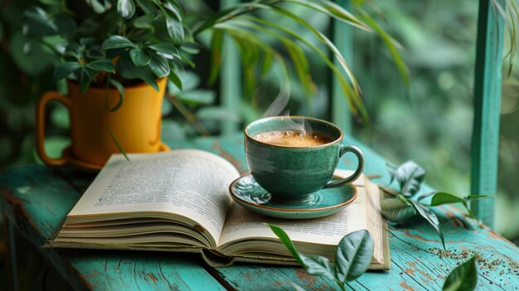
From the camera, how far is the leaf sprig on table located at (414,200)? (Unit: centimeters) Just the number.
96.9
please estimate depth for the book page located at (163,187)
(Unit: centimeters) Just the number.
90.3
Compute the depth of the green ceramic saucer in camera coordinates. (Unit: centimeters) Just the number.
86.2
Based on this photo, what's the distance between the yellow ceramic pot located at (104,121) and the green ceramic saucer located at (290,210)? (Unit: centimeters) Just the number.
26.5
